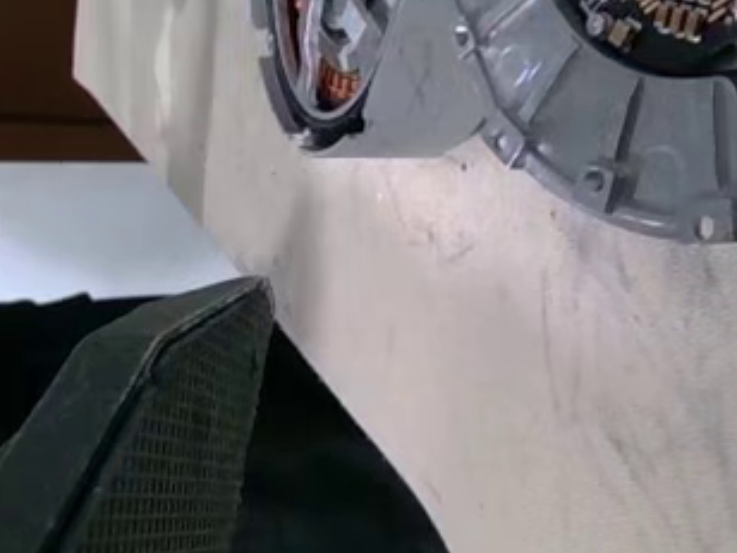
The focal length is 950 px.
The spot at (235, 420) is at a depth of 0.09m.
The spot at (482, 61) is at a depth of 0.15m.
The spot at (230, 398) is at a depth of 0.09m.
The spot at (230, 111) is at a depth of 0.34m.
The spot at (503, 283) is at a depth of 0.18m.
